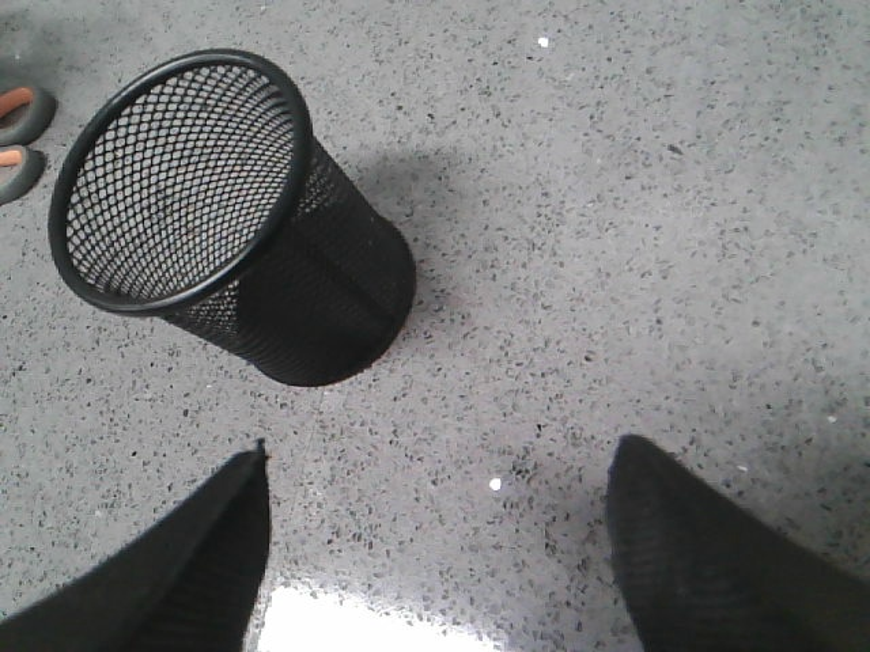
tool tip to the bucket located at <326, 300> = 117 mm.
